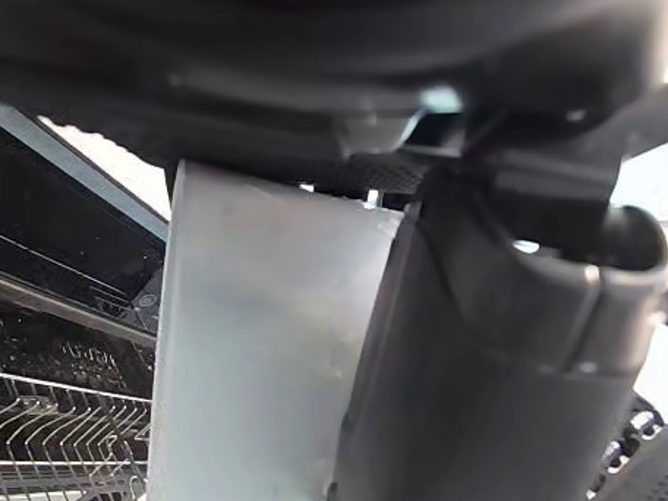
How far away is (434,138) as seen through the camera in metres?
0.062

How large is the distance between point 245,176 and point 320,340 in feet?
0.137

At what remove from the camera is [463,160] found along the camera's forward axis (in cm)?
6.1

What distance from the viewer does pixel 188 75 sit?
0.176 ft

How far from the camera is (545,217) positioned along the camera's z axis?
6.0 cm

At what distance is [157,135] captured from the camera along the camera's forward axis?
0.236 feet

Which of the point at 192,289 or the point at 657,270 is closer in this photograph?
the point at 657,270

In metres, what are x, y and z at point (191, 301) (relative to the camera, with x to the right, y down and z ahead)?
(-0.031, 0.011, 0.097)

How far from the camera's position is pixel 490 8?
4.7 centimetres

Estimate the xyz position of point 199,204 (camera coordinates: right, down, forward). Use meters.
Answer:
(-0.027, -0.009, 0.093)

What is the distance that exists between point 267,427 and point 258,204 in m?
0.053

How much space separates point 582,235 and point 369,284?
5.2cm

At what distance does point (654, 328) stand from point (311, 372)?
7.2 centimetres

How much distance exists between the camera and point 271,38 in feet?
0.165

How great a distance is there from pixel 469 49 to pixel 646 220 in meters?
0.036

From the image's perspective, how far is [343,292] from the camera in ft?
0.345

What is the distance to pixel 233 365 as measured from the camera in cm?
10.3

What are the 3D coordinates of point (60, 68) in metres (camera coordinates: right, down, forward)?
(-0.031, -0.021, 0.054)

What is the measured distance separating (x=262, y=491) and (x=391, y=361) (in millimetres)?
57

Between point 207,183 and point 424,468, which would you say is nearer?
point 424,468

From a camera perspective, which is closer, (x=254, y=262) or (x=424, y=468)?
(x=424, y=468)
